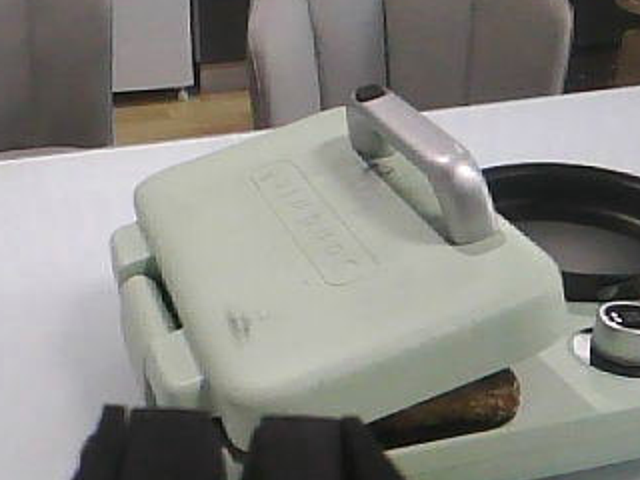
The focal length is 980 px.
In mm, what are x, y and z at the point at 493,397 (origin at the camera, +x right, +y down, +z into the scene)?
(78, 71, 454)

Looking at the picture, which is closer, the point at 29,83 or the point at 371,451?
the point at 371,451

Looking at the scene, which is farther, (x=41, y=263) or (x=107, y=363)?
(x=41, y=263)

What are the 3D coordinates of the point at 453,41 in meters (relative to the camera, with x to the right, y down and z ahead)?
(0.198, -0.299, 1.500)

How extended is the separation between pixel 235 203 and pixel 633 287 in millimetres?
224

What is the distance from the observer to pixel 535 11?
1443 mm

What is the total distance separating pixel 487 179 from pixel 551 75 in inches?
32.51

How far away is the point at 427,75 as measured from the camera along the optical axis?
4.970ft

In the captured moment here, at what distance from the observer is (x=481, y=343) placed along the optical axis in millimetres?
429

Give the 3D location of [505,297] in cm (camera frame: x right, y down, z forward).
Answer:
(8.0, 2.5, 43.2)

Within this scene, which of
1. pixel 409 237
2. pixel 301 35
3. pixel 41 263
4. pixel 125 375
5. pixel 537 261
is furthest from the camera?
pixel 301 35

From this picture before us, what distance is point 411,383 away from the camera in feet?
1.395

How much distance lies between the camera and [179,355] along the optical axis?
45.8 centimetres

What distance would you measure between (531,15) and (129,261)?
1.041 metres

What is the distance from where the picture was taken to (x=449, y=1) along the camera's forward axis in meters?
1.489

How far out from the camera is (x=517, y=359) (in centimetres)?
43.9

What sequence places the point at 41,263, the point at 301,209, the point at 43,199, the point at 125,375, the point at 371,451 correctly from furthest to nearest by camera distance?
the point at 43,199 > the point at 41,263 > the point at 125,375 > the point at 301,209 > the point at 371,451

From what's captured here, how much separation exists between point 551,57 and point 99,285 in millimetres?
940

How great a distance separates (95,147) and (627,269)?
1.321 meters

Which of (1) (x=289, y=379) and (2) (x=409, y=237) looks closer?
(1) (x=289, y=379)

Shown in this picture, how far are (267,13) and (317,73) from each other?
0.418 ft

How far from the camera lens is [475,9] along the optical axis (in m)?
1.487

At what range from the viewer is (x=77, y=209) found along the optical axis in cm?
81.6
